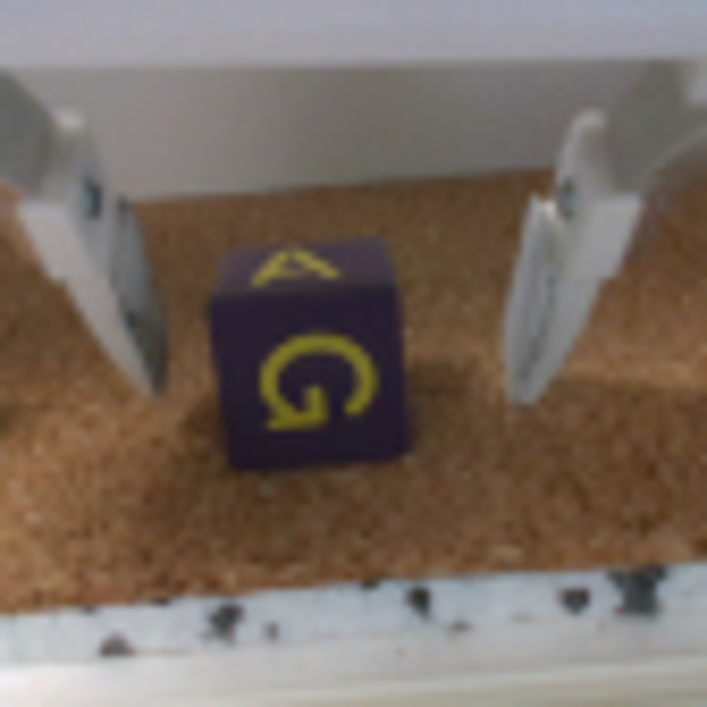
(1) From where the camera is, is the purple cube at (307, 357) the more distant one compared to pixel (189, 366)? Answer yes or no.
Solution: No
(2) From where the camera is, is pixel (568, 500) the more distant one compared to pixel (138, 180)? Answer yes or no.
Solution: No
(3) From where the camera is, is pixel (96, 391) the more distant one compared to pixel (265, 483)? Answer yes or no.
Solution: Yes
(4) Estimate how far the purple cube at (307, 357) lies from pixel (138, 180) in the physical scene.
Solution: About 25.2 centimeters
